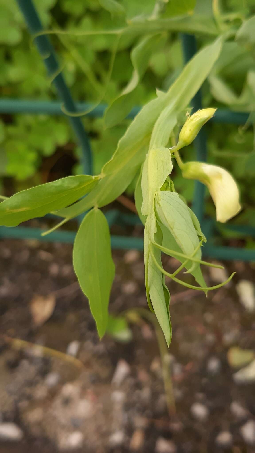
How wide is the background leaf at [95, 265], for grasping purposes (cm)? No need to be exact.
about 2 centimetres
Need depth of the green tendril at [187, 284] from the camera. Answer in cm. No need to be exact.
about 19 centimetres
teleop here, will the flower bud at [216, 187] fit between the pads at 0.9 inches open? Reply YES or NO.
YES
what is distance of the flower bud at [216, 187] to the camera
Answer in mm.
about 210 millimetres
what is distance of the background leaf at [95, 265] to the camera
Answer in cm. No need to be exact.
about 25 centimetres
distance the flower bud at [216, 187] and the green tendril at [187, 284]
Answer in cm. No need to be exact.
about 4 centimetres
